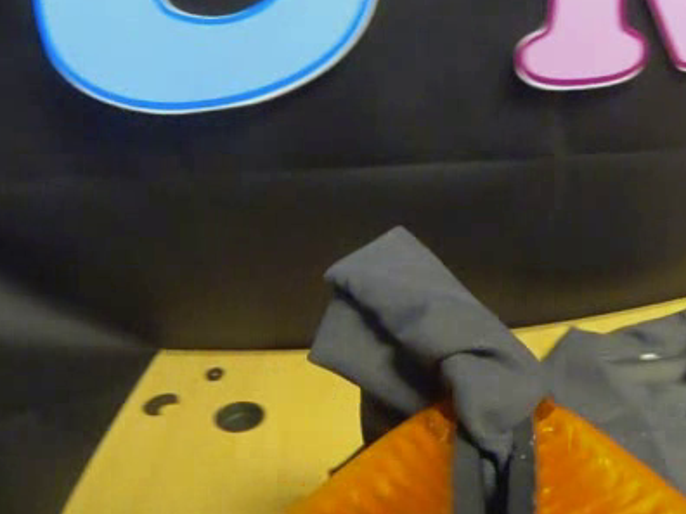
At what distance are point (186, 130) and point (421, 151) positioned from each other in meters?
0.196

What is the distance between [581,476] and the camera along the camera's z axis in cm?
9.6

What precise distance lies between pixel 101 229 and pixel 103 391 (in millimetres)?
269

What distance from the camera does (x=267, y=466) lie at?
47.7cm

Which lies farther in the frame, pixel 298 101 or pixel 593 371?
pixel 593 371

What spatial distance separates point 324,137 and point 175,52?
14.2cm

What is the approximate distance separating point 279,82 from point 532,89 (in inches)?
7.93

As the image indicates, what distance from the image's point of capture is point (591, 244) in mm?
502

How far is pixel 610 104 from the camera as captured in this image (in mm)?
406

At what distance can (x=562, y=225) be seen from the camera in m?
0.489

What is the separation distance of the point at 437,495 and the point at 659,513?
0.041 metres

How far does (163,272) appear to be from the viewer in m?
0.544

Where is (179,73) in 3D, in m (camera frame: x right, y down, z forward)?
(-0.134, -0.151, 0.398)

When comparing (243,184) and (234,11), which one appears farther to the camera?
(243,184)

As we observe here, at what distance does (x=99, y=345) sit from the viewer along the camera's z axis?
62.8 cm

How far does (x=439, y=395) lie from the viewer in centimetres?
14.3

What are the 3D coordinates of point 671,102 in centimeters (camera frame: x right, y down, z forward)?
(28.1, -14.6, 40.0)

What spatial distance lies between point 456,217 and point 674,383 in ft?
0.878

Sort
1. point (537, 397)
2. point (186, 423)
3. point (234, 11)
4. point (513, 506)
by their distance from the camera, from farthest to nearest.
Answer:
point (186, 423)
point (234, 11)
point (537, 397)
point (513, 506)

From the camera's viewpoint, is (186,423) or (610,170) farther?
(186,423)

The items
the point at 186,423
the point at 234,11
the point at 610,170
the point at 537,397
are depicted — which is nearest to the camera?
the point at 537,397

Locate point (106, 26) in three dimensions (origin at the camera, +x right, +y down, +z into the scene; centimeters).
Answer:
(-19.9, -18.7, 37.7)

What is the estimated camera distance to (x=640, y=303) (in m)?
0.561
